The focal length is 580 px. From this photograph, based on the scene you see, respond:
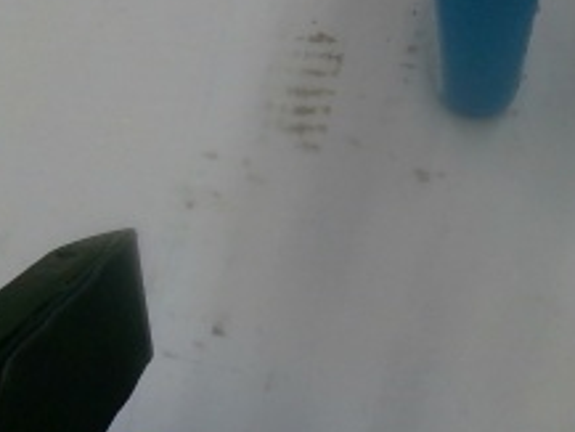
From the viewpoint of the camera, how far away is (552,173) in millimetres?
295

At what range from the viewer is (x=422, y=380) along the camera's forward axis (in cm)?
29.6

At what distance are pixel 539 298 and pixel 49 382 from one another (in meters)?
0.269

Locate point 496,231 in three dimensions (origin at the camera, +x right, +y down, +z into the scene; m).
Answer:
(0.112, 0.008, 0.298)

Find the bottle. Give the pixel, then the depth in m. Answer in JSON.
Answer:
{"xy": [480, 6], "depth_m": 0.201}

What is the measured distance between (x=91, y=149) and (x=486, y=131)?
23.9 cm

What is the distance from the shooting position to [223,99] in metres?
0.356

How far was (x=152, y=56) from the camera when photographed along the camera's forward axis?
37.5 centimetres

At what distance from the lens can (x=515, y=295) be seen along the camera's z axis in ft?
0.952

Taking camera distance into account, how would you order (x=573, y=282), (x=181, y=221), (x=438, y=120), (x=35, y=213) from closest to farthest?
(x=573, y=282) < (x=438, y=120) < (x=181, y=221) < (x=35, y=213)

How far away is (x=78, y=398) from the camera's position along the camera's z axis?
0.258 feet

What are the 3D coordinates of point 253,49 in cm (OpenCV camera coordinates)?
(-2.0, -10.1, 35.6)

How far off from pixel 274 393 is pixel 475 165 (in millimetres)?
167

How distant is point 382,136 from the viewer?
32.5 centimetres

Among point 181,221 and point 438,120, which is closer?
point 438,120

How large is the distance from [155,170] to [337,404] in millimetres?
175

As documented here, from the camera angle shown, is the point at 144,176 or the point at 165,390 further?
the point at 144,176

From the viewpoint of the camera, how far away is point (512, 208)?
0.298m
